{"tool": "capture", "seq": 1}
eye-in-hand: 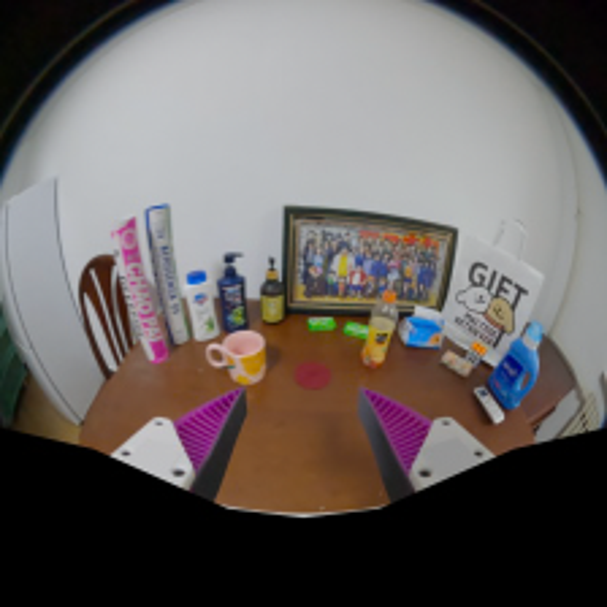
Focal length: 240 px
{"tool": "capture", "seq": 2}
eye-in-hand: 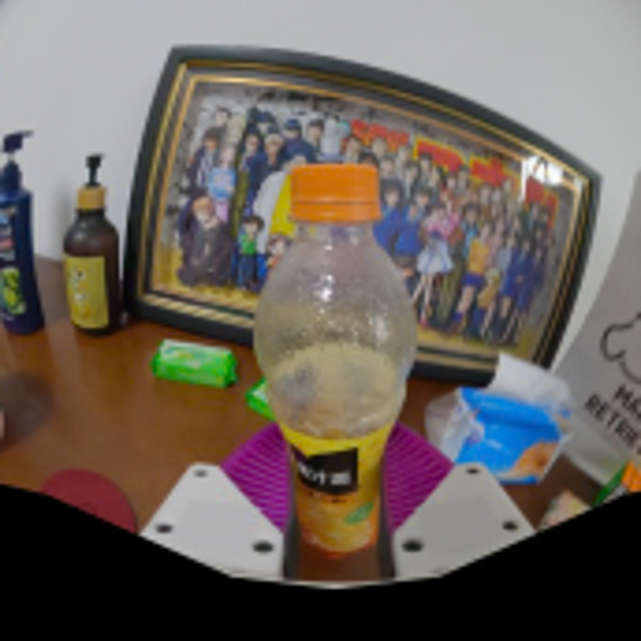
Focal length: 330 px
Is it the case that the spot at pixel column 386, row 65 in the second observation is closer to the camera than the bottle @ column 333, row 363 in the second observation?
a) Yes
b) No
b
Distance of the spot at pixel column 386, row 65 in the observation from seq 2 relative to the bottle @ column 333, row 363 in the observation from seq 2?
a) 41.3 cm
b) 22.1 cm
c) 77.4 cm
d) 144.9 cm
a
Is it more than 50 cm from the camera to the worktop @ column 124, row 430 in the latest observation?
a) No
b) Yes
a
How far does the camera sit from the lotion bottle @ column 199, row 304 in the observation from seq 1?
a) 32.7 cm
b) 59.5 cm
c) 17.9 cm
b
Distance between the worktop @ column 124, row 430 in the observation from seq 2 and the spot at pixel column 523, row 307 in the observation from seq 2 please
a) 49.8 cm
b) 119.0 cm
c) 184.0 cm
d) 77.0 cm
a
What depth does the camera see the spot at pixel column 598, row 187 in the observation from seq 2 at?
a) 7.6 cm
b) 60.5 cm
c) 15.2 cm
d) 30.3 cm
d
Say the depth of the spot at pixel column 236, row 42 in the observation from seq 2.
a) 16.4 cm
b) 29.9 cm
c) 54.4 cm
b
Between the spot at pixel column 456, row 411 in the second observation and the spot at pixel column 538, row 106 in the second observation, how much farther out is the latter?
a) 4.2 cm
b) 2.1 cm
a
